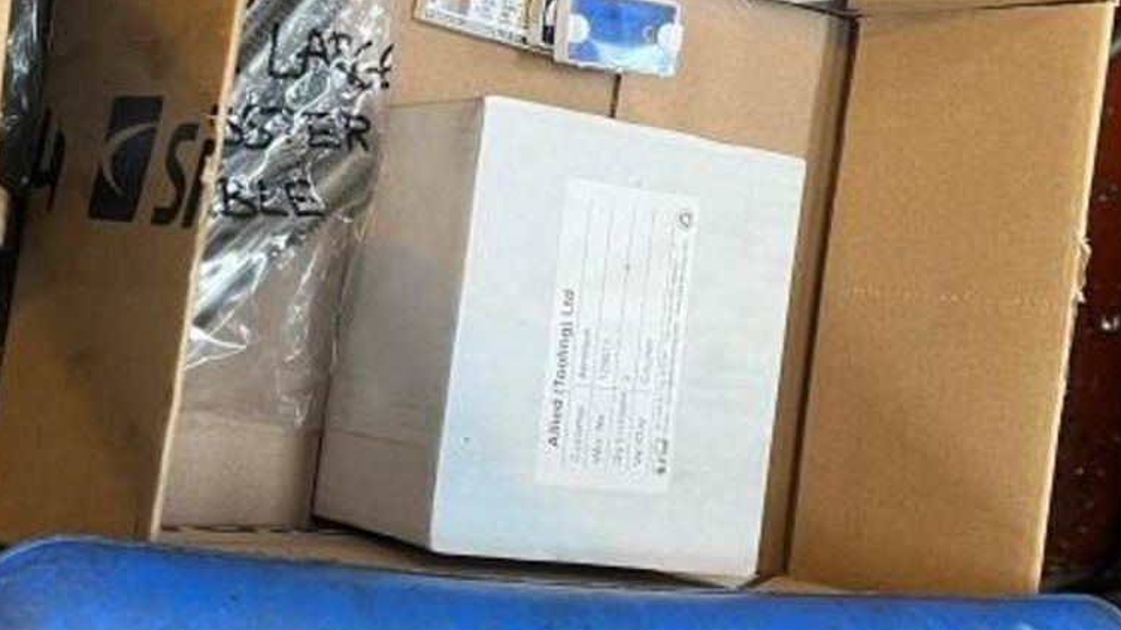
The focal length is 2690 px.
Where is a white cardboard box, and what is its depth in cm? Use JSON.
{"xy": [563, 339], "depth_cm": 80.6}
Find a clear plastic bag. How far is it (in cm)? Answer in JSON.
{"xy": [300, 151], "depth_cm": 85.1}
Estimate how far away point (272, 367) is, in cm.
85.7
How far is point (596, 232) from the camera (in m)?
0.812
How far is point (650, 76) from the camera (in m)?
0.911
